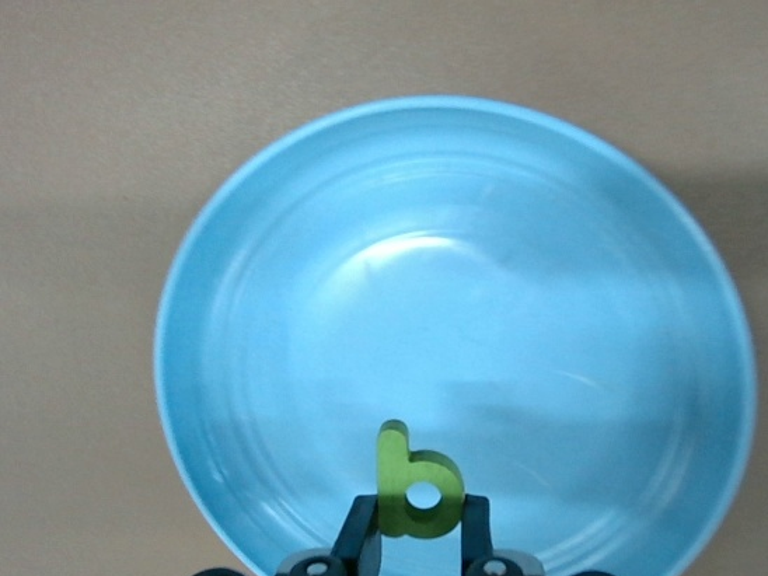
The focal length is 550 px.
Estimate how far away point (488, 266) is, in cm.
18.5
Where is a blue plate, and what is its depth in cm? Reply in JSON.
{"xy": [252, 280], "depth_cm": 19.2}
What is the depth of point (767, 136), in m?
0.166
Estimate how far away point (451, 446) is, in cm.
20.6
